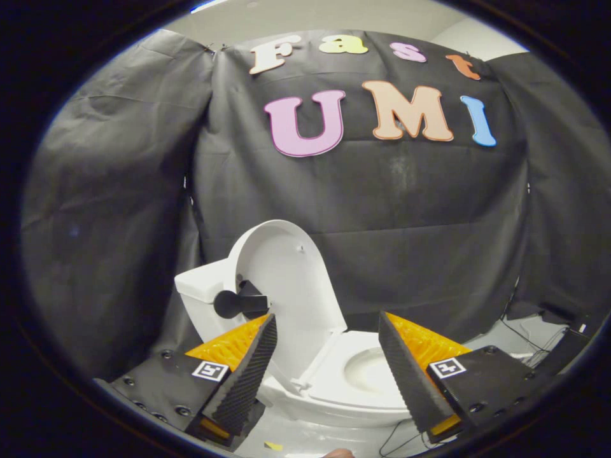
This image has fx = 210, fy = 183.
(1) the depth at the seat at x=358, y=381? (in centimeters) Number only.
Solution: 35.8
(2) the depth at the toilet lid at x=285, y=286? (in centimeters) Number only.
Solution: 44.0
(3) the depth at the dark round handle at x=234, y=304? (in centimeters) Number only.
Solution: 24.8
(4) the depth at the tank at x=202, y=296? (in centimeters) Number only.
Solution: 26.9
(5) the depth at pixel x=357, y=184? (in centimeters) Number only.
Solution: 67.5
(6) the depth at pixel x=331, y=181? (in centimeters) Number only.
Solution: 68.8
